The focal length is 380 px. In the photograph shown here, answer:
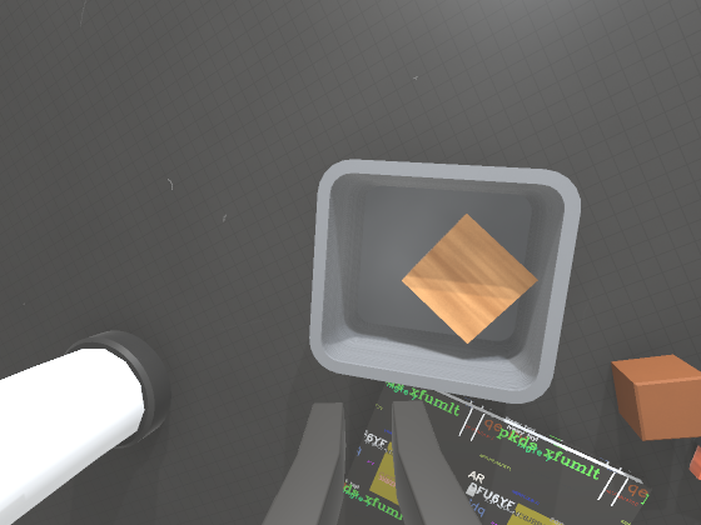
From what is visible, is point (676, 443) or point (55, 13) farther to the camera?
point (55, 13)

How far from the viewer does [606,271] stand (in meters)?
0.21

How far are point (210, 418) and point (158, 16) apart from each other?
11.32 inches

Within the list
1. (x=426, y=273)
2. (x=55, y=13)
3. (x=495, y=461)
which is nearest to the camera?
(x=426, y=273)

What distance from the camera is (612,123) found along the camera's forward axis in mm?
200

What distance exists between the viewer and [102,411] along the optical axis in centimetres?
25.2

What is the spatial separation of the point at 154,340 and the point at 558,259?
28.6 centimetres

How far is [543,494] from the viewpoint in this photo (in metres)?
0.22

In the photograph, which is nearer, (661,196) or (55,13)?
(661,196)

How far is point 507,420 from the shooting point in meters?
0.23

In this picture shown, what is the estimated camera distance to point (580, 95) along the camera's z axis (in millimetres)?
203

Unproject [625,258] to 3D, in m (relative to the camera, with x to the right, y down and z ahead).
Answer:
(0.155, -0.002, 0.206)

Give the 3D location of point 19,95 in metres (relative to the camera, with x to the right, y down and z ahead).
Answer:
(-0.252, -0.127, 0.307)

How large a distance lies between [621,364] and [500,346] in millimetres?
68

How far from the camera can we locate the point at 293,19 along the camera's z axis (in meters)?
0.24

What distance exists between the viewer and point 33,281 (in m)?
0.33

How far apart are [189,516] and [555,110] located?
0.40 meters
